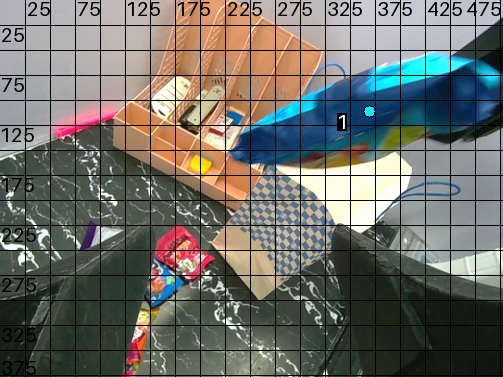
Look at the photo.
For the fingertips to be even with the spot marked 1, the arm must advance 8 centimetres.
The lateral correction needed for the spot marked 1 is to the right.
